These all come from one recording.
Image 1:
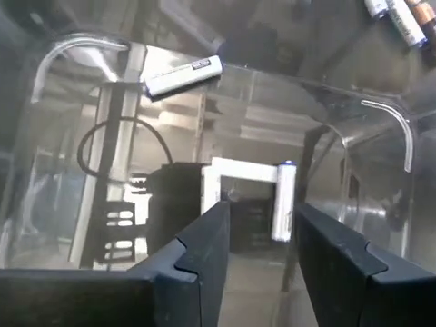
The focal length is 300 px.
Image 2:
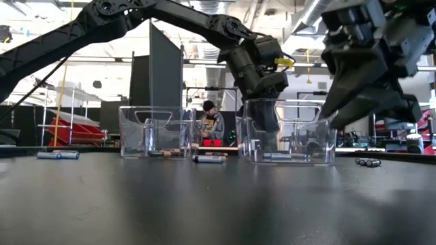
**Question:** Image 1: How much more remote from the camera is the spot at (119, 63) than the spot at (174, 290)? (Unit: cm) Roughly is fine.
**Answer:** Behind the spot at (174, 290), at a greater camera distance, sits the spot at (119, 63), by 13 centimeters.

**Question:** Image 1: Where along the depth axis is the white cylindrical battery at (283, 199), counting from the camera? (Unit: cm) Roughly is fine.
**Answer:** The depth of the white cylindrical battery at (283, 199) is 18 centimeters.

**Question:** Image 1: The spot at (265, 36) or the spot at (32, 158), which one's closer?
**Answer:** Comparing how far the spot at (32, 158) and the spot at (265, 36) are from the camera, the nearer is the spot at (32, 158).

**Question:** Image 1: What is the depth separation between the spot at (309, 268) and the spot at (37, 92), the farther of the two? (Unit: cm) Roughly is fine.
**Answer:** The spot at (37, 92) is farther from the camera than the spot at (309, 268) by 8 centimeters.

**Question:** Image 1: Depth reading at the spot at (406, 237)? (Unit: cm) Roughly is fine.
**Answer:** The spot at (406, 237) lies at roughly 20 centimeters from the camera.

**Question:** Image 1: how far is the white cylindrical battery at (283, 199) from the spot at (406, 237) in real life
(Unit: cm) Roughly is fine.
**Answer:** Going straight from the spot at (406, 237) to the white cylindrical battery at (283, 199) covers 10 centimeters.

